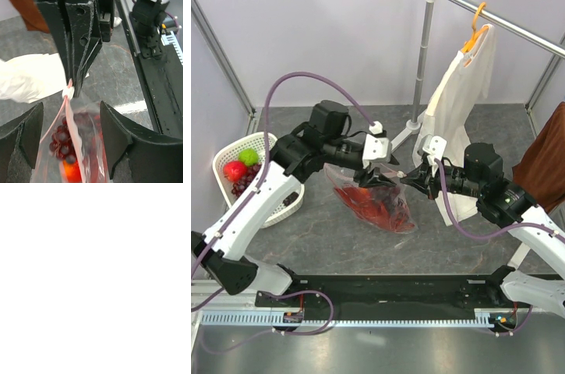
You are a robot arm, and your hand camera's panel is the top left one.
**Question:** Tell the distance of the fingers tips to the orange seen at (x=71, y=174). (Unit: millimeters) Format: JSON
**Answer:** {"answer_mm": 227}

